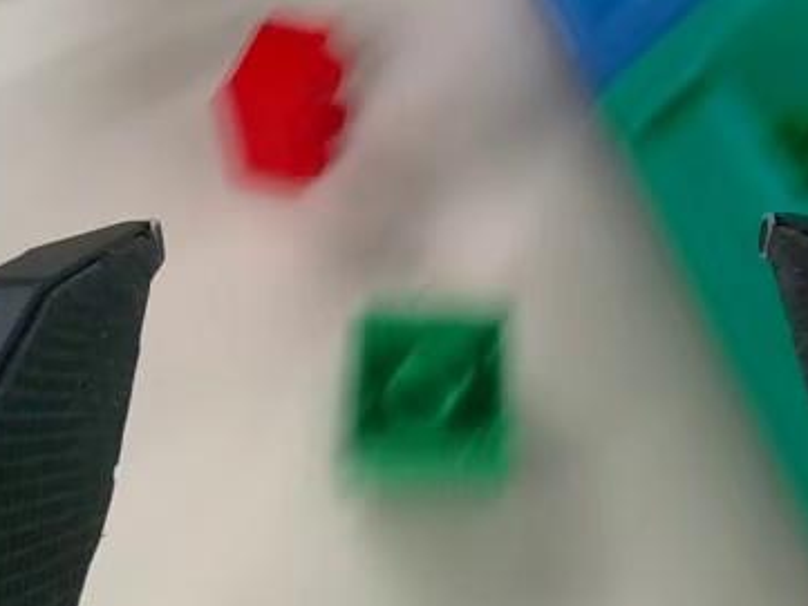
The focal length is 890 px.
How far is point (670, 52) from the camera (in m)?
0.192
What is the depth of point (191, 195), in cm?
23.7
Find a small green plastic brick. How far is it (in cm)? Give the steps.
Location: (428, 383)
Opposite edges: (350, 399), (504, 399)
Size in the image = 504 - 350 = 154 px
Real size ~ 3.0 cm
Depth = focal length * real size / size in the image = 890 * 3.0 / 154 = 17.3 cm
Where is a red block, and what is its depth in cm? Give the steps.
Location: (280, 103)
Opposite edges: (282, 19), (282, 186)
Size in the image = 186 - 19 = 167 px
Real size ~ 4.3 cm
Depth = focal length * real size / size in the image = 890 * 4.3 / 167 = 22.9 cm
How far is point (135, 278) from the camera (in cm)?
9.3
